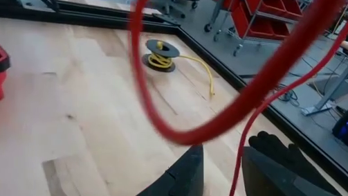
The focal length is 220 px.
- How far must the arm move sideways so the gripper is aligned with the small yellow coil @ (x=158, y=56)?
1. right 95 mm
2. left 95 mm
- 2
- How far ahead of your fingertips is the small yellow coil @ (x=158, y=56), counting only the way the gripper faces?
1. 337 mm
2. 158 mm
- 1
